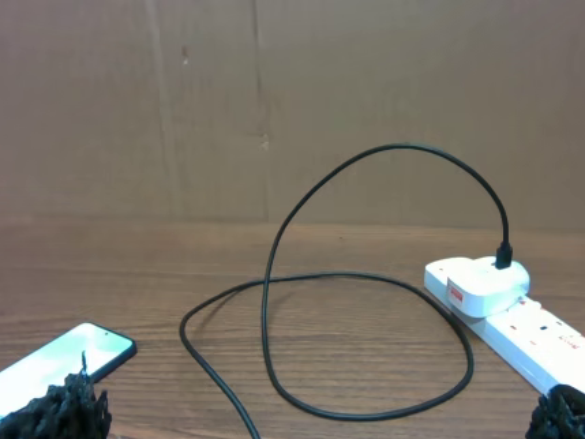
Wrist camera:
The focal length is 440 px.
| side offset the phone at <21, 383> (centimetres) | 24.8 left |
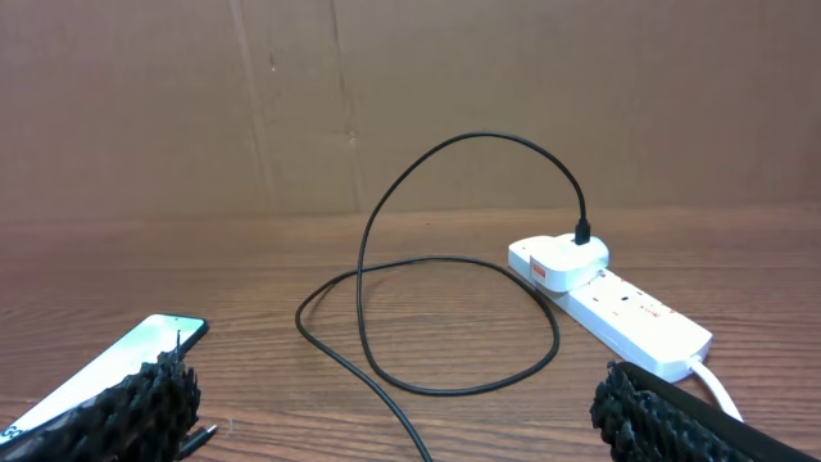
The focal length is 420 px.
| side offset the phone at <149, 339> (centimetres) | 25.2 left |
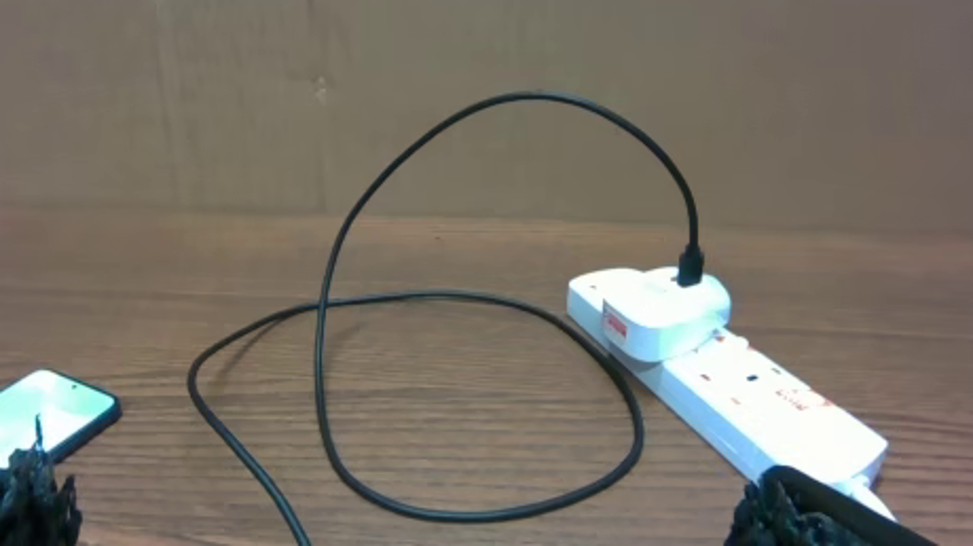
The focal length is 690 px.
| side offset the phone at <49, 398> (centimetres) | 21.6 left |
